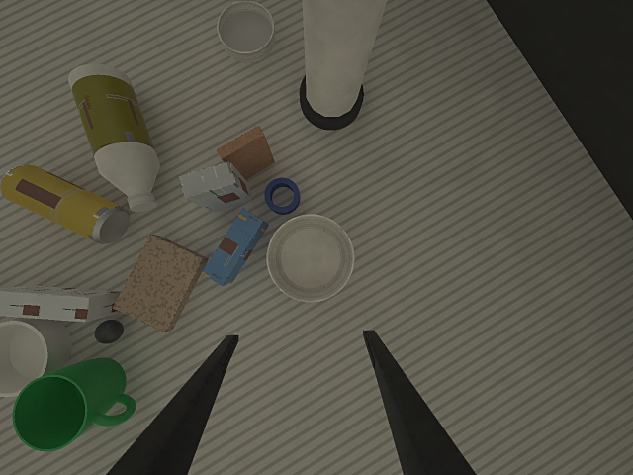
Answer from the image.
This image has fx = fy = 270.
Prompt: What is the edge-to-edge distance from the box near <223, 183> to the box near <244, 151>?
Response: 0.4 centimeters

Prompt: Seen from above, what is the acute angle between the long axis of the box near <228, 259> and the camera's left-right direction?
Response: 59 deg

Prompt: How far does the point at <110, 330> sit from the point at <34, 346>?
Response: 12.0 centimeters

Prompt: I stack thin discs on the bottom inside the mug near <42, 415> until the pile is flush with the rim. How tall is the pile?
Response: 6.7 centimeters

